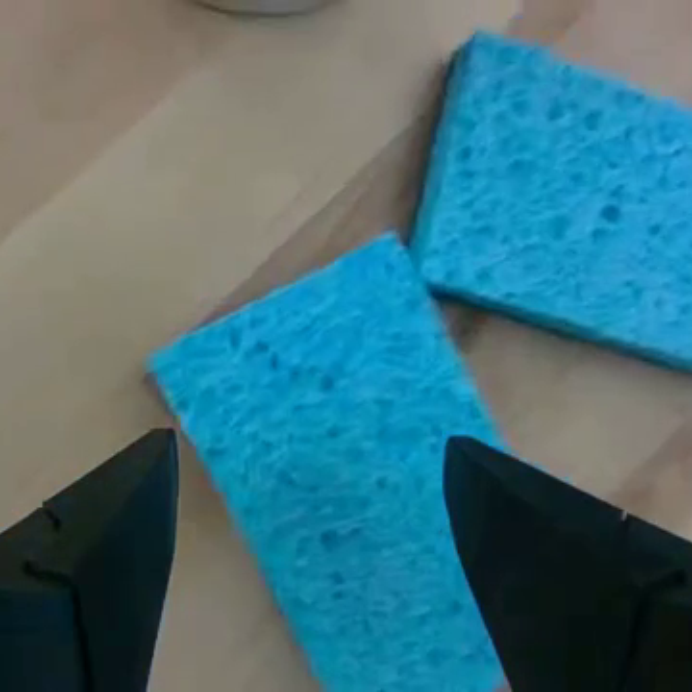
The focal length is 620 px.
1. To center the gripper on the bright-blue sponge @ (x=614, y=223), go left or right?
Right.
2. I'd like to know the vertical offset, gripper frame, from my fingers' line to the bright-blue sponge @ (x=614, y=223).
1.2 inches up.
3. By how much should the gripper move forward to bring its tips level with the bright-blue sponge @ (x=614, y=223)?
2.8 inches.
